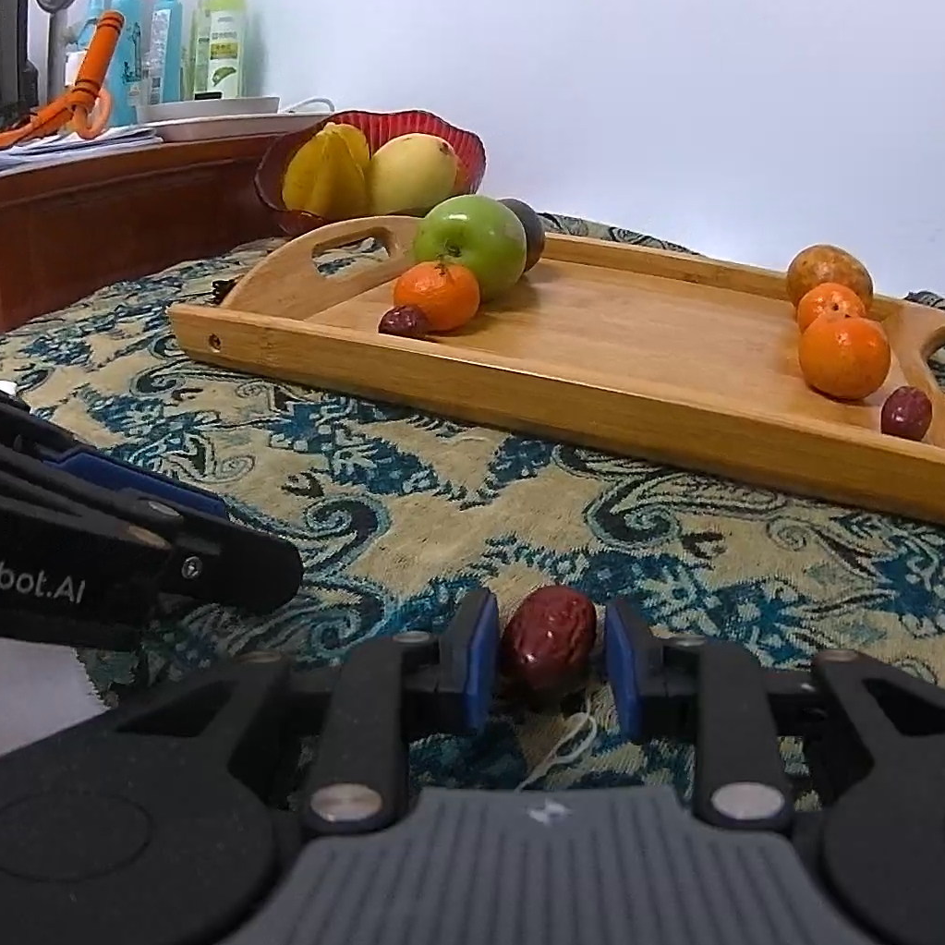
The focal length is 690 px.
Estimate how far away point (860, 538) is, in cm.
20.8
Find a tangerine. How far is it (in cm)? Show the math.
Location: (442, 290)
Edge pixels: (407, 270), (474, 315)
Size in pixels = √((474 - 407)² + (315 - 270)²) = 81 px
Real size ≈ 3.7 cm
Depth = focal length × real size / size in pixels = 690 × 3.7 / 81 = 31.5 cm
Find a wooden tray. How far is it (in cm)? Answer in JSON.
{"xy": [622, 348], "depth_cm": 31.4}
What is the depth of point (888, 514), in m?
0.22
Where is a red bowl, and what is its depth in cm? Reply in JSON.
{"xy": [268, 189], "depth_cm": 55.8}
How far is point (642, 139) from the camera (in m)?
0.70
